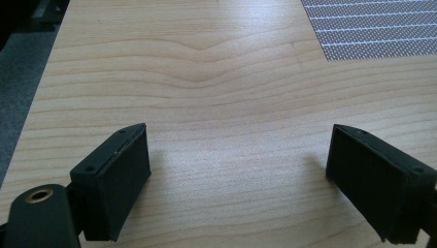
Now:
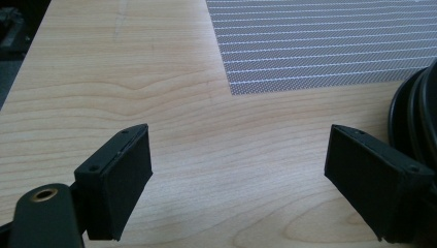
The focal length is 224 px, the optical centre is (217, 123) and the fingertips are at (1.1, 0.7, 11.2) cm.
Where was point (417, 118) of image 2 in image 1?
out of view
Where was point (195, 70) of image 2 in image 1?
[274, 28]
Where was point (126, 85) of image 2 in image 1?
[189, 44]
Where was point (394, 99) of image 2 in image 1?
out of view
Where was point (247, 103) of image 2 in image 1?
[350, 72]
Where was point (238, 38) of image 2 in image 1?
out of view
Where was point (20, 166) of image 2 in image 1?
[70, 141]
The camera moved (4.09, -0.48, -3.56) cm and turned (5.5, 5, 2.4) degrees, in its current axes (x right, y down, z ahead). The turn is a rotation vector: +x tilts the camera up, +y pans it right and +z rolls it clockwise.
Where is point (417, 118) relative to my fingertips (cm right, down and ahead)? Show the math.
In image 1: out of view, so can't triangulate
Depth by eye: about 11.8 cm
Right of the camera: about 10.7 cm
Down from the camera: about -0.3 cm
From the fingertips = (right, down, depth) - fingertips = (10.7, -0.3, 11.8) - (1.1, 0.7, 11.2) = (9.6, -1.0, 0.6) cm
Between the fingers? no
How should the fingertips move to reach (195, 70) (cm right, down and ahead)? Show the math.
In image 1: (274, 28)
Lens distortion: small
With the camera's turn undone = (274, 28) rotated by (-5.5, -5, -2.4) degrees = (249, 52)
Parallax in x = 249 - 195 = 54 px
Pixels from centre = 249 - 217 = 32 px
Depth = (focal length * move right - pixels from centre * move ahead) / parallax = (224 * 4.09 - 32 * (-3.56)) / 54 = (916.16 - (-113.92)) / 54 = 1030.08 / 54 = 19.1 cm
Right of the camera = (x - centre x) * depth / focal length = (195 - 217) * 19.1 / 224 = -1.9 cm
Down from the camera = (y - centre y) * depth / focal length = (70 - 123) * 19.1 / 224 = -4.5 cm
From the fingertips = (right, down, depth) - fingertips = (-1.9, -4.5, 19.1) - (1.1, 0.7, 11.2) = (-3.0, -5.2, 7.9) cm
Between the fingers? no
